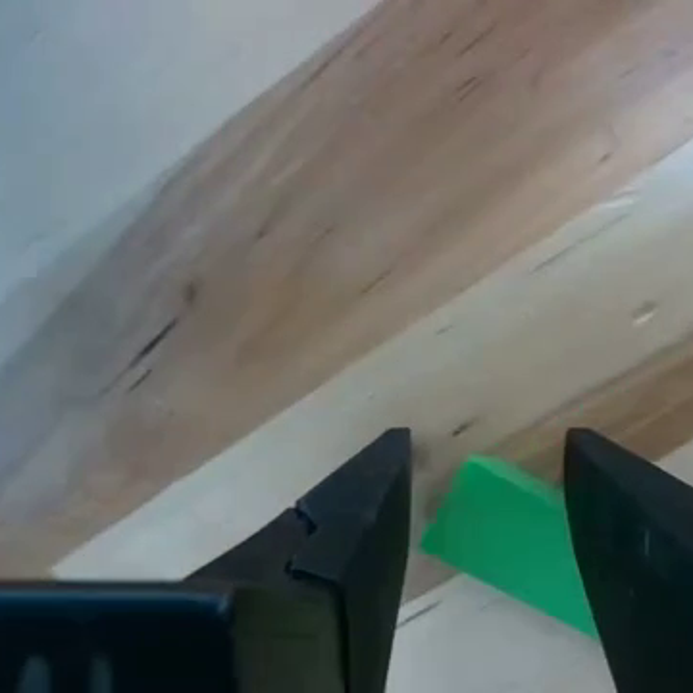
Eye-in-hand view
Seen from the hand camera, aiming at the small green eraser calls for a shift down.
